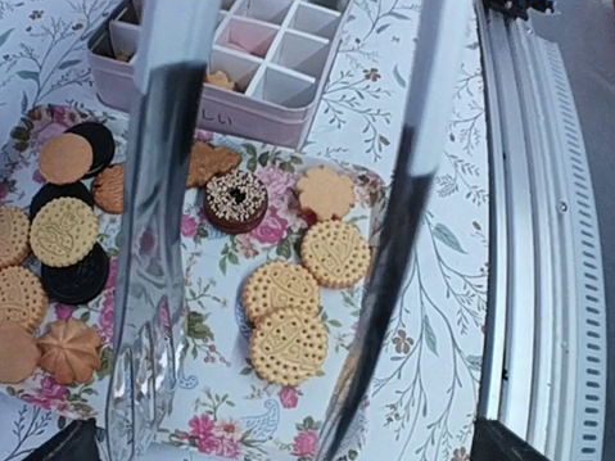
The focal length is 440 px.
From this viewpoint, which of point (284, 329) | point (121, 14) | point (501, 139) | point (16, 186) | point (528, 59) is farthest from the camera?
point (528, 59)

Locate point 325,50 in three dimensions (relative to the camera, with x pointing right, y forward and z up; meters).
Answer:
(0.015, 0.328, 0.143)

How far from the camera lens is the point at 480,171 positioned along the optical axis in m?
0.368

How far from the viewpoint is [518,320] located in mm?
314

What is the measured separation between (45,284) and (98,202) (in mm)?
69

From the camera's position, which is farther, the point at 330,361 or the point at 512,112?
the point at 512,112

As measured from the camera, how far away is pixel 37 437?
0.214 metres

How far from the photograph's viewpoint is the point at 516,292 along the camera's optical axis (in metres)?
0.324

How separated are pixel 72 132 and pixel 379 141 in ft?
0.804

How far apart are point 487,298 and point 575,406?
12.2 cm

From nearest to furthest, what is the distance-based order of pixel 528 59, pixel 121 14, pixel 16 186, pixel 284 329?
pixel 284 329 < pixel 16 186 < pixel 121 14 < pixel 528 59

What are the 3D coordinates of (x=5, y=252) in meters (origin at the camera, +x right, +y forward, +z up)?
(-0.200, 0.242, -0.015)

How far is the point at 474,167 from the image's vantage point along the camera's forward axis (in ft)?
1.207

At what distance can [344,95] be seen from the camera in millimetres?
373

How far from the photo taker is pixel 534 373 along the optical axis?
0.977ft

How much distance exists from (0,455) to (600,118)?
0.671 m

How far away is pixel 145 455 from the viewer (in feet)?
0.744

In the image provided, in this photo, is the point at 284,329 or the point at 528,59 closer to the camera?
the point at 284,329

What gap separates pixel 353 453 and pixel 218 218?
171 millimetres

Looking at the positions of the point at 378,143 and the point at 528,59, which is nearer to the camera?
the point at 378,143

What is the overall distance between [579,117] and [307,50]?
340 millimetres

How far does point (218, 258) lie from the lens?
285 mm

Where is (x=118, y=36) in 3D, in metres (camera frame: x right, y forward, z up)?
(-0.150, 0.306, 0.157)
